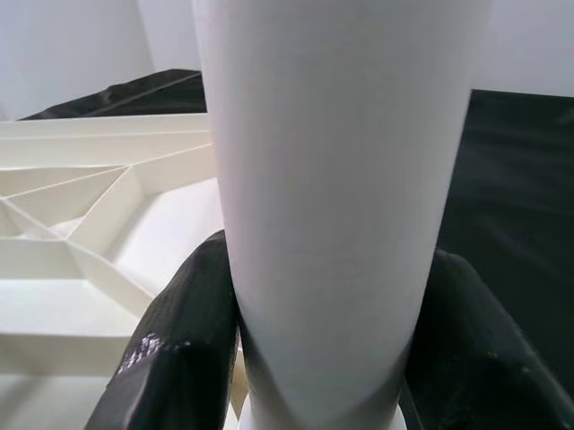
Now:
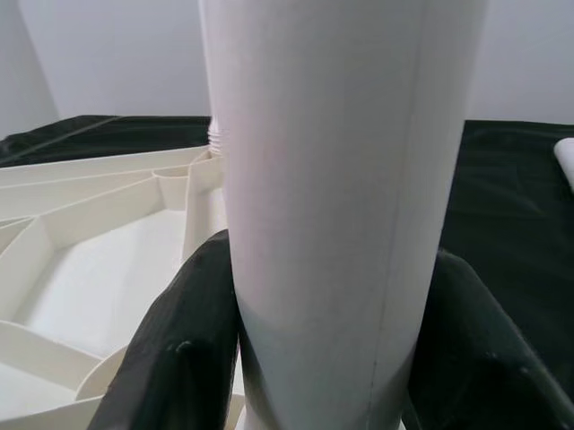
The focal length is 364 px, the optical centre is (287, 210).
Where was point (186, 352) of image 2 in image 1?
on the gripper
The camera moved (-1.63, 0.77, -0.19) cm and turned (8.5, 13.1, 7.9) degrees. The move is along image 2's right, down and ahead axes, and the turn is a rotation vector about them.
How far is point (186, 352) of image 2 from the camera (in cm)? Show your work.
Same point in image 1: it moves with the camera, so can't triangulate
Estimated depth ≈ 5.5 cm
